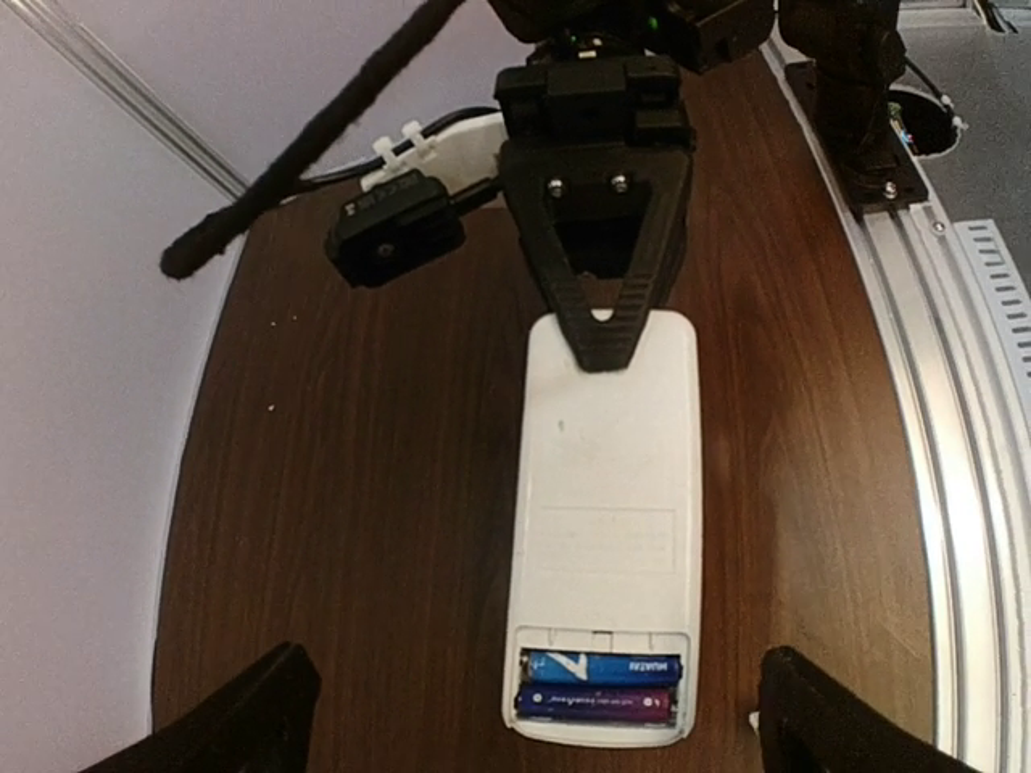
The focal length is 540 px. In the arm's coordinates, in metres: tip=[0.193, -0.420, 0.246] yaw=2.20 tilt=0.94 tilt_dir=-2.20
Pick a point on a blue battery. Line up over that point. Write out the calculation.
Blue battery: at (596, 669)
Spot straight below the gripper: (604, 672)
Offset right in the image ≈ -0.002 m
Offset up in the image ≈ 0.002 m
Image right, in the arm's axes = (cos(yaw), sin(yaw)) = (cos(2.20), sin(2.20)) = (-0.589, 0.808)
Image up, in the arm's axes = (-sin(yaw), cos(yaw)) = (-0.808, -0.589)
Move = offset right × image right + offset up × image up = -0.002 × (-0.589, 0.808) + 0.002 × (-0.808, -0.589) = (0.000, -0.003) m
Goal = tip + move = (0.193, -0.420) + (0.000, -0.003) = (0.193, -0.423) m
Length of the move = √(0.000² + (-0.003)²) = 0.003 m
Lined up to begin with (within 0.02 m)? 0.003 < 0.02, so yes
